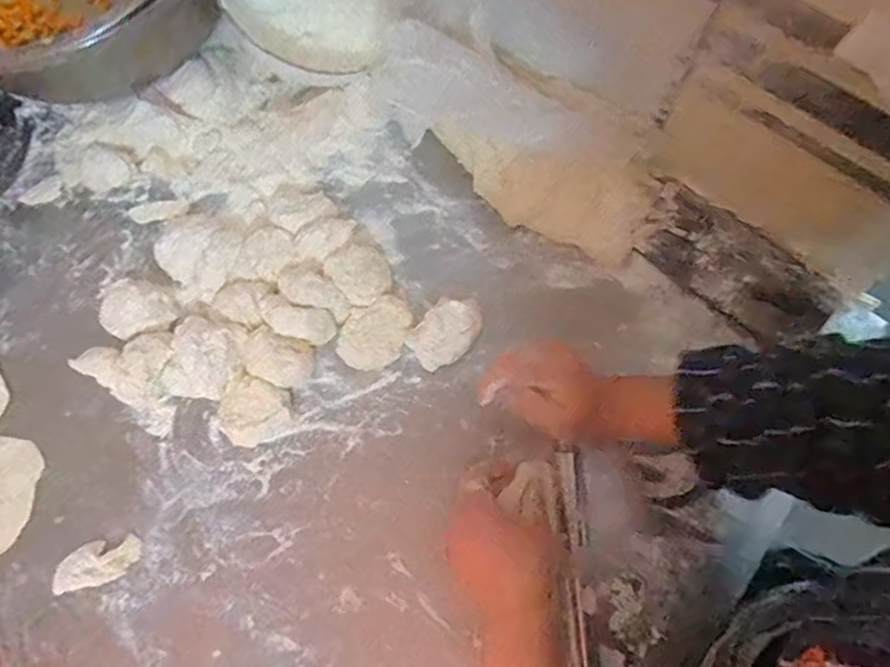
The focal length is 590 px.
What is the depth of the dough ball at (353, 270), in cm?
53.5
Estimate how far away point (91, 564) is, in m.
0.462
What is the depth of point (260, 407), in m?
0.485
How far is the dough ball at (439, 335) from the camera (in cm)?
52.5
